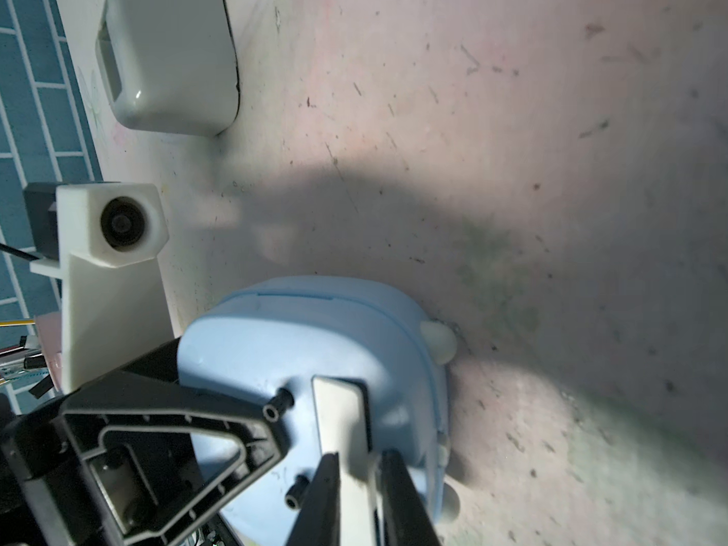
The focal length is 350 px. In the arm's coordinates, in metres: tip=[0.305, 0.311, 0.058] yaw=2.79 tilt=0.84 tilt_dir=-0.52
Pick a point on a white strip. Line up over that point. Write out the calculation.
White strip: at (342, 420)
Spot straight below the gripper: (364, 460)
Error right in the picture ≈ -0.008 m
Error up in the picture ≈ 0.008 m
Picture right, in the arm's axes = (cos(yaw), sin(yaw)) = (cos(2.79), sin(2.79)) = (-0.939, 0.344)
Picture up, in the arm's axes = (-sin(yaw), cos(yaw)) = (-0.344, -0.939)
Move = error right × picture right + error up × picture up = -0.008 × (-0.939, 0.344) + 0.008 × (-0.344, -0.939) = (0.005, -0.010) m
Goal = tip + move = (0.305, 0.311) + (0.005, -0.010) = (0.310, 0.301) m
Length of the move = √(0.005² + (-0.010)²) = 0.011 m
Lined up already (within 0.02 m)? 0.011 < 0.02, so yes
